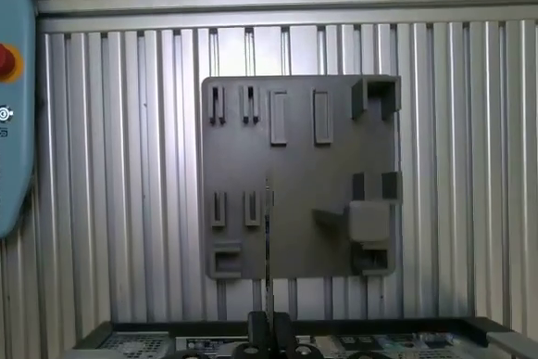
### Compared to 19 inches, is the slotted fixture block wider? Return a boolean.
False

